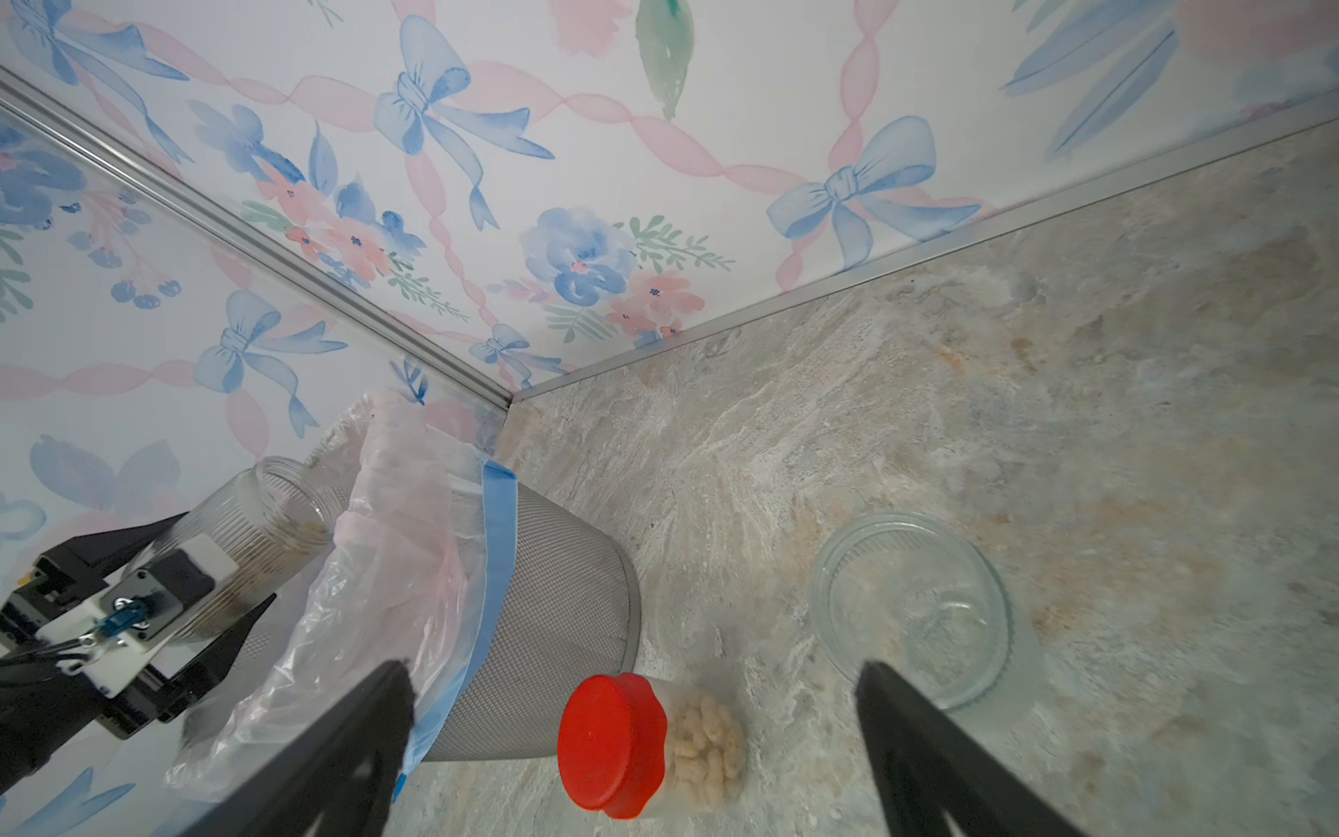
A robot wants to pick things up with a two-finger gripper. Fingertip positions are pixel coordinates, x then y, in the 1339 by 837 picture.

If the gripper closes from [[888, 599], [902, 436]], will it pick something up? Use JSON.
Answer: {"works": false, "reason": "finger_hits_object"}

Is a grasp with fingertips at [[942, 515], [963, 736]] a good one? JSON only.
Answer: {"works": true}

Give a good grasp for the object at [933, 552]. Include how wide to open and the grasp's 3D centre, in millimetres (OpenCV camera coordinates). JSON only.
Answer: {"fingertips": [[855, 691], [973, 539]], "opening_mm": 90, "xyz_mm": [134, 90, 228]}

